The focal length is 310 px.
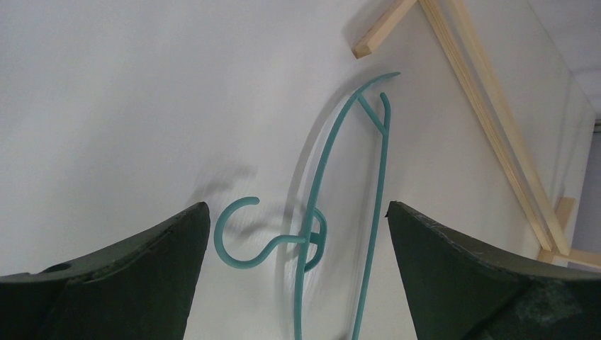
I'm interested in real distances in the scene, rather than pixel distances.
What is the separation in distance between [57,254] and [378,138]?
30.7cm

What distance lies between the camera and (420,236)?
4.30 inches

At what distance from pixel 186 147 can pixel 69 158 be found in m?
0.074

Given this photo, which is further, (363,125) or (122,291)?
(363,125)

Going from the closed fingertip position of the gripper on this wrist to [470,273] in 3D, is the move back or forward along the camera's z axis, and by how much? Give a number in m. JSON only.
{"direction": "back", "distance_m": 0.072}

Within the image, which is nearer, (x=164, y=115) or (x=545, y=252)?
(x=164, y=115)

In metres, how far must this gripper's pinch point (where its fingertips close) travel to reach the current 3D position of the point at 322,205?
0.165

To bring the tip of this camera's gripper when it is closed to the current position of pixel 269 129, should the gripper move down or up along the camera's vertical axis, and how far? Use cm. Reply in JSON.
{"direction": "up", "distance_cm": 5.5}

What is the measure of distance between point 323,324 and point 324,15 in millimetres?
318

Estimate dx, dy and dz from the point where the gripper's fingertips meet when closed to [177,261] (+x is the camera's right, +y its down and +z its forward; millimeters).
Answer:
(-43, 15, -40)

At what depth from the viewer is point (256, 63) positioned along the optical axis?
0.870 feet

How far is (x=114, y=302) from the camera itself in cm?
7.4

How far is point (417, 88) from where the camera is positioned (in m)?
0.384

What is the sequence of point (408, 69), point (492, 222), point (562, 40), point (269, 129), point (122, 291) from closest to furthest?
point (122, 291) → point (269, 129) → point (408, 69) → point (492, 222) → point (562, 40)

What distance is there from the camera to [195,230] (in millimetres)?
129

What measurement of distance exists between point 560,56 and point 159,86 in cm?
77.6

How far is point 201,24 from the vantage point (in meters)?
0.239

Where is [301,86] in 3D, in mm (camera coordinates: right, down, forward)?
(0, -81, 291)

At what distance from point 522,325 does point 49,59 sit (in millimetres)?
262

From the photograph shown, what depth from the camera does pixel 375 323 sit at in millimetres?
366

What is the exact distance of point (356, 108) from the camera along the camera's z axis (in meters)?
0.330

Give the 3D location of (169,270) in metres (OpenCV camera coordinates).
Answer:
(-0.045, 0.034, 0.103)

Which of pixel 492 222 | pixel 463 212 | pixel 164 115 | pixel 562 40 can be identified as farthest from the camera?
pixel 562 40

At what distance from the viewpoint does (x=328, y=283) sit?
0.322m

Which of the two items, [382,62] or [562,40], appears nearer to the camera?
[382,62]

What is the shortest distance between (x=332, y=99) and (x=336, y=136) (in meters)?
0.038

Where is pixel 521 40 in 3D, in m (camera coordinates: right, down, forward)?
(0.387, -0.231, 0.531)
